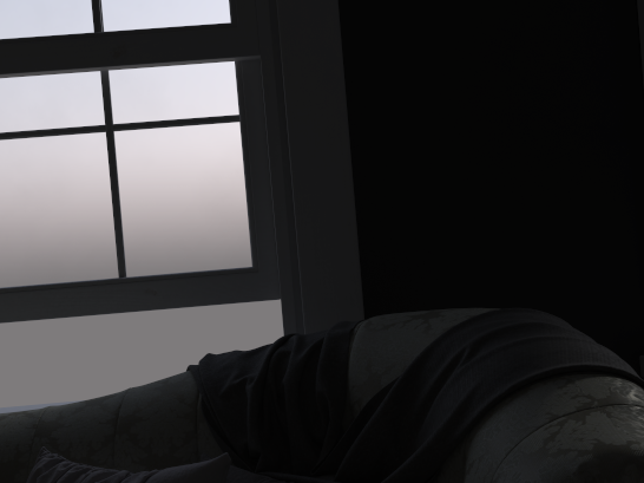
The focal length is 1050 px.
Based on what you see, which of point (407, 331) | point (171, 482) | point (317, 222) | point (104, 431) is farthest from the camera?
point (317, 222)

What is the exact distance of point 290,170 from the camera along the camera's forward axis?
309cm

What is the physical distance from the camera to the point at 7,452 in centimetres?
253

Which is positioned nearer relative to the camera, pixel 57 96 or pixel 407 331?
pixel 407 331

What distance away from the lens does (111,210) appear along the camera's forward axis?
3.16m

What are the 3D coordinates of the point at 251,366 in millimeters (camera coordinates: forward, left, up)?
(2556, 172, -307)

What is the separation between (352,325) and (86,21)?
1.28 m

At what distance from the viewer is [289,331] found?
3.08 m

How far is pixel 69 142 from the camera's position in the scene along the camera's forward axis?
3.16 m

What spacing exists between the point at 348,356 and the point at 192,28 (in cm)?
120

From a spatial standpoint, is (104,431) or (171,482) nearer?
(171,482)

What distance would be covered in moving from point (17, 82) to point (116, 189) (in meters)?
0.43

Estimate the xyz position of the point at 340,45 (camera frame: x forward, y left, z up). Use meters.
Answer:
(3.09, -0.05, 0.57)

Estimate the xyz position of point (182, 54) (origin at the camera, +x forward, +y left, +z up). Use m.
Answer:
(3.10, 0.41, 0.54)

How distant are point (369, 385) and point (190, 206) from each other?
1076mm

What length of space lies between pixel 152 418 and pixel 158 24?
1.23 meters

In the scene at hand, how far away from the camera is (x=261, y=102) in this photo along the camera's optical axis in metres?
3.16

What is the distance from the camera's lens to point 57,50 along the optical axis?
3.09m

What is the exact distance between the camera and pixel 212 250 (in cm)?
316

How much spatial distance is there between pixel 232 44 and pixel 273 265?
25.9 inches

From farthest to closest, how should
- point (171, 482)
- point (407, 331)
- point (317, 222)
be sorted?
1. point (317, 222)
2. point (407, 331)
3. point (171, 482)

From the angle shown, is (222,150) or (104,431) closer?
(104,431)

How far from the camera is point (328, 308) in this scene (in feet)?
10.0
